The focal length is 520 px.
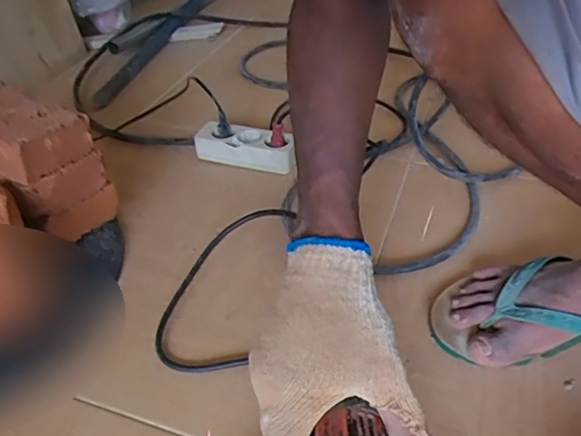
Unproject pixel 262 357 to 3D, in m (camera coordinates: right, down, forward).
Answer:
(-0.018, 0.091, 0.336)

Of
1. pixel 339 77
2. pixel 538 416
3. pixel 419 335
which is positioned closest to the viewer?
pixel 339 77

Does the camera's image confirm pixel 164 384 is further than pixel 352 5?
Yes

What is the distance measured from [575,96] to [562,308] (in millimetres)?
288

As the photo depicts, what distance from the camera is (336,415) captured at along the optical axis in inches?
12.45

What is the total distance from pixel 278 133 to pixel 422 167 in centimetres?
22.7

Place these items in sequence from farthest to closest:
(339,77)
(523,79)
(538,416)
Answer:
(538,416), (339,77), (523,79)

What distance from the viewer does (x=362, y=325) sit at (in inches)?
12.76

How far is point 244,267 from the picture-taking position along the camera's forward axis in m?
0.635

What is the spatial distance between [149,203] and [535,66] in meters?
0.596

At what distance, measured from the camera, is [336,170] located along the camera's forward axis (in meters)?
0.364

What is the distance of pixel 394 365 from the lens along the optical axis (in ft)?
1.056

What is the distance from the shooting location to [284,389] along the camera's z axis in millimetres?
314

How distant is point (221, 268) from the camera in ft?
2.047

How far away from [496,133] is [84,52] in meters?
1.054

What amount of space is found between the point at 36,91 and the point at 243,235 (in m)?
0.723

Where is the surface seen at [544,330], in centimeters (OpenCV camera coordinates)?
(24.6, 10.9, 50.0)

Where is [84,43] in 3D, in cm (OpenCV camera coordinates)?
(-45.6, -38.6, 114.3)

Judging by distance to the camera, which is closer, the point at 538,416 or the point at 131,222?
the point at 538,416

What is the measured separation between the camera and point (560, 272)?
52.0 centimetres

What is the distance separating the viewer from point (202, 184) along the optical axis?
78.1 cm

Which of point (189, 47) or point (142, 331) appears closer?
point (142, 331)

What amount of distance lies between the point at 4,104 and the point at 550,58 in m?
0.519
